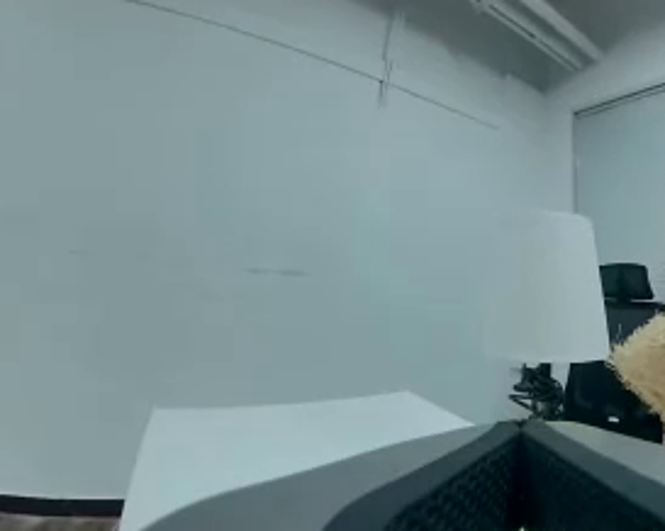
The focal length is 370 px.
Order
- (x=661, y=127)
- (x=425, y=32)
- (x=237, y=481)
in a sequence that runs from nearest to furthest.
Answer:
(x=237, y=481) → (x=661, y=127) → (x=425, y=32)

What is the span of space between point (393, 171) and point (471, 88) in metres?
0.819

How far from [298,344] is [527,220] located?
1492mm

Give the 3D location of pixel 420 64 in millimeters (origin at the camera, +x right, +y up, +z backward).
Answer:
(422, 1159, -1935)

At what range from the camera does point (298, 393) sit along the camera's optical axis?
174.8cm

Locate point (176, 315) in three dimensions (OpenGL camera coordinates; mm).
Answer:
(-639, -199, -1609)

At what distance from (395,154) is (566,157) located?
118.3 cm

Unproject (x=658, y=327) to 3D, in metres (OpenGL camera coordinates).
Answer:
(0.150, -0.034, -0.126)

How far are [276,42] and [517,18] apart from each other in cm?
134.3

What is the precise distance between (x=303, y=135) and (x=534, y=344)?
5.285 feet

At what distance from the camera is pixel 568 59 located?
1838 millimetres

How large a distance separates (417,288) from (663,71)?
1924mm

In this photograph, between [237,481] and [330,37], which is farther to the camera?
[330,37]

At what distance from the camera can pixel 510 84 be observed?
84.25 inches

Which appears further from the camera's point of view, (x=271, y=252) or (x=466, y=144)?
(x=466, y=144)

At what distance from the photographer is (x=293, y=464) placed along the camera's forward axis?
58.2 cm

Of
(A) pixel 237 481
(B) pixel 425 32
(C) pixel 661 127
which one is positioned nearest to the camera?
(A) pixel 237 481

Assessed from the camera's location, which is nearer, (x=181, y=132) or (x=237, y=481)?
(x=237, y=481)

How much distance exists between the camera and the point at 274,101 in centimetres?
170.7

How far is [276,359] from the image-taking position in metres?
1.722

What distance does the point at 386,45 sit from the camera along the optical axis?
187.1 centimetres

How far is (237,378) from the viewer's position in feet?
5.497

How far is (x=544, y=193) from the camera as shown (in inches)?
85.87
